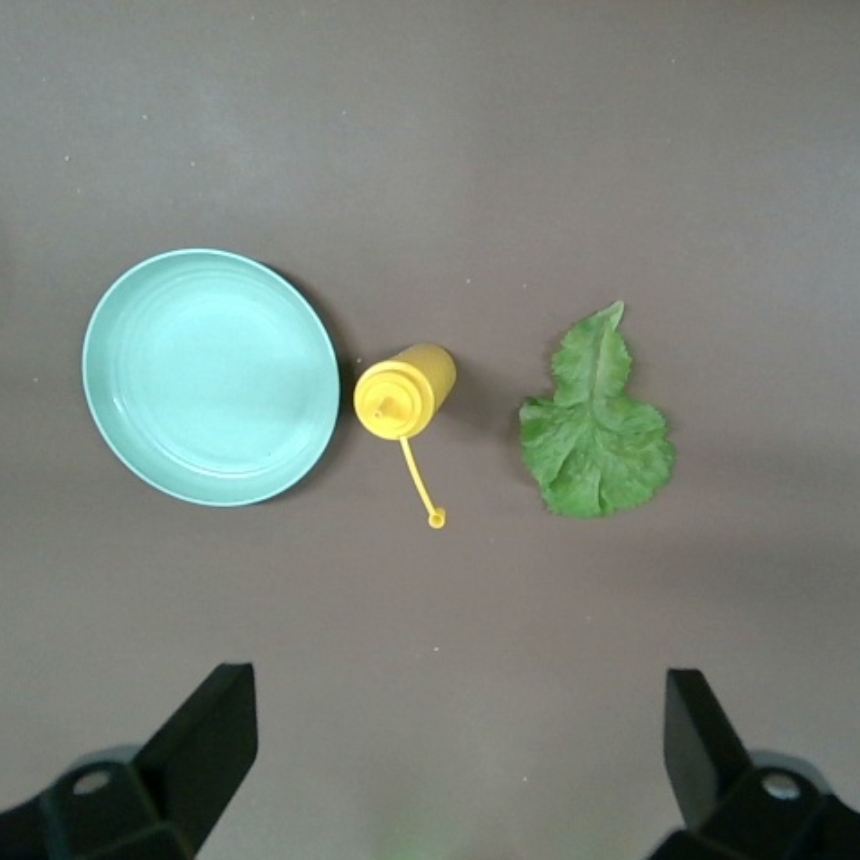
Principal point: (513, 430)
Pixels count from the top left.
1. Relative to the camera, what is the 3D location of the yellow squeeze bottle? Give three values in cm along the axes x right, y down, z forward.
-6.6, -2.0, 39.9
2. What is the camera-relative position of the leaf, in cm, with the axes x right, y down, z forward?
6.8, 1.8, 55.1
